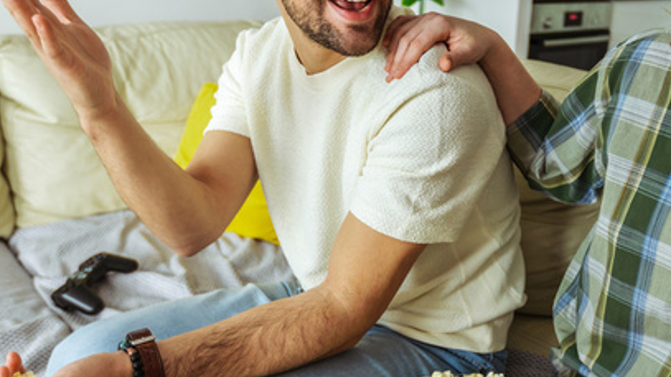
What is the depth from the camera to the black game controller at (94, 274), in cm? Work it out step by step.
Edges: (122, 255), (67, 312)
Actual size across the line of sight ≈ 16.9 cm
Size in pixels = √((122 - 67)² + (312 - 255)²) = 79 px
Focal length ≈ 730 px
Depth = focal length · actual size / size in pixels = 730 · 16.9 / 79 = 156.2 cm
